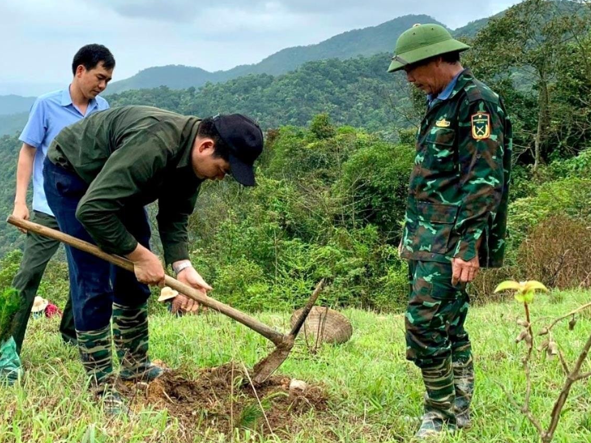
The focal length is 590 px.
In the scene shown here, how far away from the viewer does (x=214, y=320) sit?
5064 mm

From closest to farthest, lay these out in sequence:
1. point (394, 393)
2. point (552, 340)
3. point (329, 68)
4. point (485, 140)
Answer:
point (552, 340), point (485, 140), point (394, 393), point (329, 68)

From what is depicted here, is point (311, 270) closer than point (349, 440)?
No

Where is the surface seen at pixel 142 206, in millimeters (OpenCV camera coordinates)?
(-802, -78, 3067)

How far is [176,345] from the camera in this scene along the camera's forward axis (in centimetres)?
411

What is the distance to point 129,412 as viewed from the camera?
272 centimetres

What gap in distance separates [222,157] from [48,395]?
4.75 feet

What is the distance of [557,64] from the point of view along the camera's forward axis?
18601mm

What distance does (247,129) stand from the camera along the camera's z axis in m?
2.55

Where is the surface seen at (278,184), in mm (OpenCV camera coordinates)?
(-560, -1235, 19358)

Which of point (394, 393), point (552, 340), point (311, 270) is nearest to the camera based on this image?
point (552, 340)

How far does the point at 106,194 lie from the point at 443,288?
1.54m

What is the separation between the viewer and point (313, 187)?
19640mm

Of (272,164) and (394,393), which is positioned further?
(272,164)

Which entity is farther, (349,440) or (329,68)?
(329,68)

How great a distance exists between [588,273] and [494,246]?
229 inches

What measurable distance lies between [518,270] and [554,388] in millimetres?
6340

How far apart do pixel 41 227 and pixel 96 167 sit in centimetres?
45

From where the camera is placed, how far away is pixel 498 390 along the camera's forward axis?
3246 mm

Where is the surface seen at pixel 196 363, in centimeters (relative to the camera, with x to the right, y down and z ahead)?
(-63, 90, 373)

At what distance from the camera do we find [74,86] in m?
3.79

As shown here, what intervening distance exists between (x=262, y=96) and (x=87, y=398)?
5243 cm

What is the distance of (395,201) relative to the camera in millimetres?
18707
